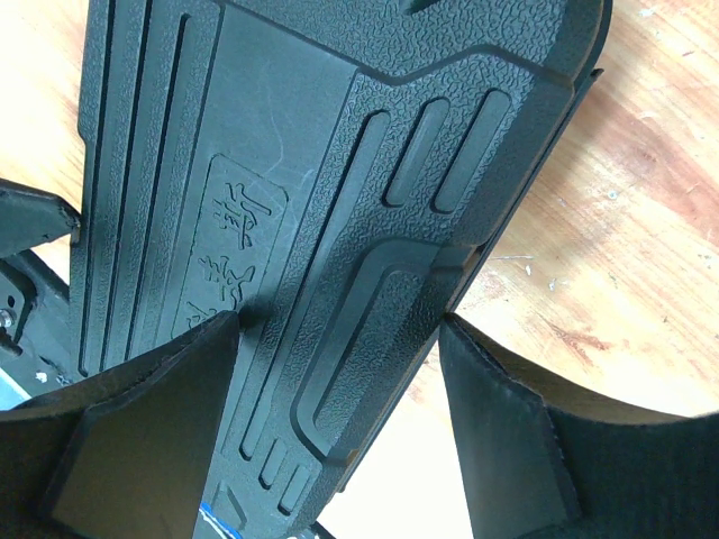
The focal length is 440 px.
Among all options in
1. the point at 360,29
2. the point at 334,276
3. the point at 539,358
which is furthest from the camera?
the point at 539,358

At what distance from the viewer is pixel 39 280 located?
0.956 ft

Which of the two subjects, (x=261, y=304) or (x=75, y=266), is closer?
(x=261, y=304)

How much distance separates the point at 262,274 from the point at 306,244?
1.9 cm

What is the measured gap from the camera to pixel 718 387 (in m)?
0.165

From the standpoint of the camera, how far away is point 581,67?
0.091 metres

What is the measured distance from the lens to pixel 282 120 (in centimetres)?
11.5

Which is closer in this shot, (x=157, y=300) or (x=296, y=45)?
(x=296, y=45)

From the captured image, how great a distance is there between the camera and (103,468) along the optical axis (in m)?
0.070

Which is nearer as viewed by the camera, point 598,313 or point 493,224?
point 493,224

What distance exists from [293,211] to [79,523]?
3.21 inches

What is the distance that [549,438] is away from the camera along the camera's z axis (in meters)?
0.066

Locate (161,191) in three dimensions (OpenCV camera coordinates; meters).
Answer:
(-0.063, -0.024, 0.139)

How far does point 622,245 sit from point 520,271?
3.7cm

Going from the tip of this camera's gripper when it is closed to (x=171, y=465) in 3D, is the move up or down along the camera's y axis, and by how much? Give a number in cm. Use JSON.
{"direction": "down", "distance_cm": 2.4}

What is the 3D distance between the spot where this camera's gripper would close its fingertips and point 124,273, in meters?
0.081

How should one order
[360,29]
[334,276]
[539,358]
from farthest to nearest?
[539,358]
[334,276]
[360,29]

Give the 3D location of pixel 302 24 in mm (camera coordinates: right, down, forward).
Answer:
(-13, -58, 105)

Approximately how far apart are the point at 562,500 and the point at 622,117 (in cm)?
13.3

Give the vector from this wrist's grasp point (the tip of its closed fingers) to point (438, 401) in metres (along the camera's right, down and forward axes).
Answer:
(0.047, 0.046, 0.063)

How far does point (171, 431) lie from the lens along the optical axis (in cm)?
9.5

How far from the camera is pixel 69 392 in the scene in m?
0.080

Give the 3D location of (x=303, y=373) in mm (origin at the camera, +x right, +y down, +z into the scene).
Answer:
(-16, 33, 136)

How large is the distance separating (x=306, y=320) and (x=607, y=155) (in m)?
0.119

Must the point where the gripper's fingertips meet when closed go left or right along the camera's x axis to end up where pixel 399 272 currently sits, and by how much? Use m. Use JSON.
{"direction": "right", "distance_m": 0.018}

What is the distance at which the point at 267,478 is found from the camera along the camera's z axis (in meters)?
0.157

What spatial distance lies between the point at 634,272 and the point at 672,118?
2.14 inches
